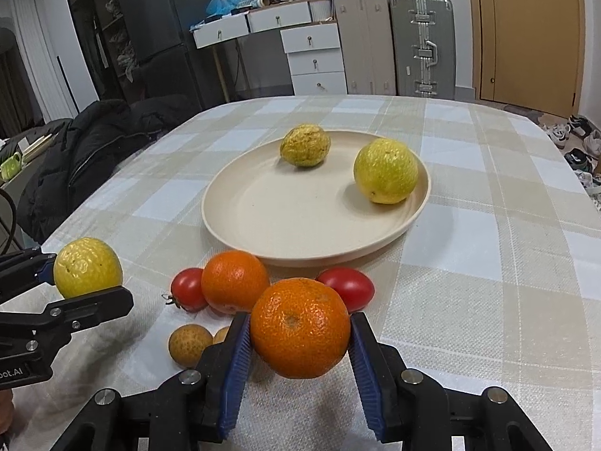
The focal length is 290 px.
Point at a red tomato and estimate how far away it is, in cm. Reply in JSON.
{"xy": [353, 285], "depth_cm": 19.0}
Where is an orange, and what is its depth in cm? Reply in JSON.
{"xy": [300, 319], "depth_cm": 10.8}
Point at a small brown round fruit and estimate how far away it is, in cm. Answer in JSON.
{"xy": [188, 341], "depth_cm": 16.4}
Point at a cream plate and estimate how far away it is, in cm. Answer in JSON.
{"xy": [279, 211], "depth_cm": 29.7}
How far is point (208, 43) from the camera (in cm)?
203.3
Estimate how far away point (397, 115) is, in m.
0.451
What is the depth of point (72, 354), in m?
0.206
